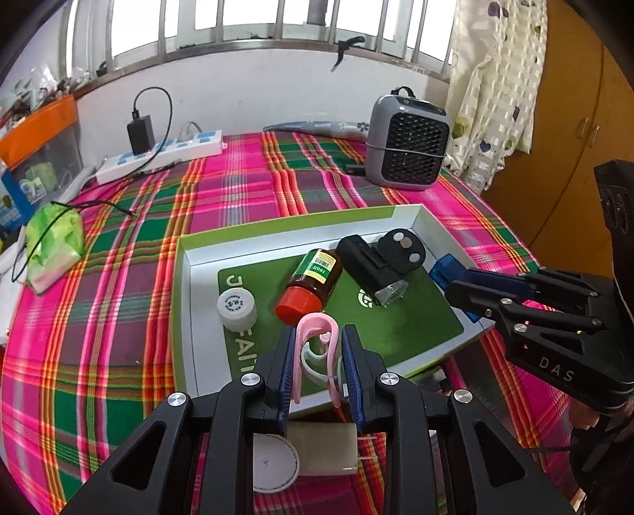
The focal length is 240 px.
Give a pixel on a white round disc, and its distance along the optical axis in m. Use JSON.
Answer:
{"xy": [274, 464], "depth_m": 0.089}

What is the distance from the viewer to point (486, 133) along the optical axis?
617mm

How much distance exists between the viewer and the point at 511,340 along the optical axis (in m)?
0.085

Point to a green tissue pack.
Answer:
(54, 242)

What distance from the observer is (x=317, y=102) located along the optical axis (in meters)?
0.530

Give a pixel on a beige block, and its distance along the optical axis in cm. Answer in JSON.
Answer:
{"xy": [323, 448], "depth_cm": 10.4}

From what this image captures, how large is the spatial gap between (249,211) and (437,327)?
22.0cm

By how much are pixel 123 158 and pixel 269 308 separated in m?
0.422

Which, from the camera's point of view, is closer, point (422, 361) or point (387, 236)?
point (422, 361)

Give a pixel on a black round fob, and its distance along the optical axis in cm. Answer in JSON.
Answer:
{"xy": [402, 248], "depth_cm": 21.3}

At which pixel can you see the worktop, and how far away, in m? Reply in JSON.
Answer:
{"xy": [119, 317], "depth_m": 0.156}

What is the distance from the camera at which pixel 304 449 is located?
103mm

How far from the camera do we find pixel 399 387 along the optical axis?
73 millimetres

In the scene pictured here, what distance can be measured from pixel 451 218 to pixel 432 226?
9.8 cm

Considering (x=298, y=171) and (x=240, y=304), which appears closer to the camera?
(x=240, y=304)

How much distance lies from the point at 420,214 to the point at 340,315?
0.147 m

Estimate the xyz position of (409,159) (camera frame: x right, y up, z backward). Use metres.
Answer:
(0.122, 0.144, -0.280)

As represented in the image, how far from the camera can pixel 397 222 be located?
24.7 cm

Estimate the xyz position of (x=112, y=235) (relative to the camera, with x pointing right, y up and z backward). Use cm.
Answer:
(-24.5, 4.1, -21.6)

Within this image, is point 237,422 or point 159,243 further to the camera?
point 159,243

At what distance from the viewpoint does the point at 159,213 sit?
0.803ft

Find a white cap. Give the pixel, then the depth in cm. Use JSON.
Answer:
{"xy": [237, 307], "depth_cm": 15.7}

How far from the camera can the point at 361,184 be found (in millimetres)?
317
